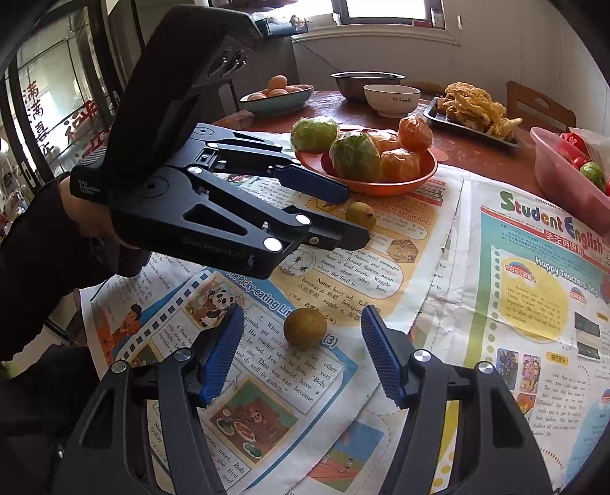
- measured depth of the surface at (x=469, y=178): 21 cm
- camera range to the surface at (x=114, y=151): 7 cm
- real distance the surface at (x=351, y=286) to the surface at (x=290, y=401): 8 cm
